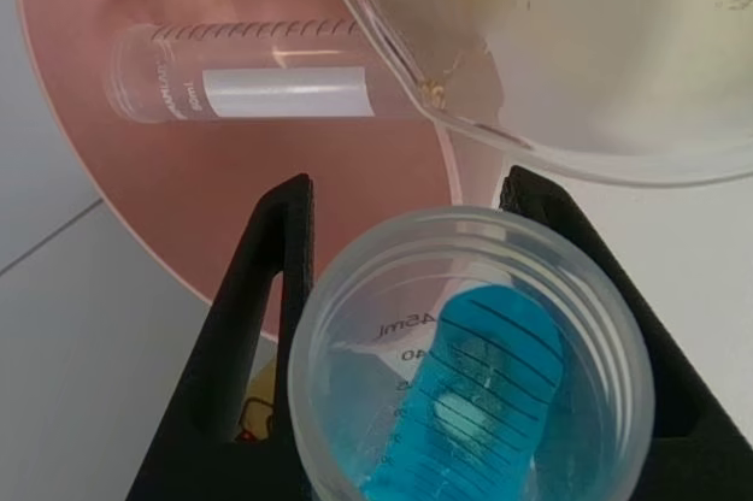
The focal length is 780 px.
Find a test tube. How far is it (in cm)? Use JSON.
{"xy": [252, 68], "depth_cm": 22.1}
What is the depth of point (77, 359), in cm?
49.1
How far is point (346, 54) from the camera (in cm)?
21.2
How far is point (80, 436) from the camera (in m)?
0.55
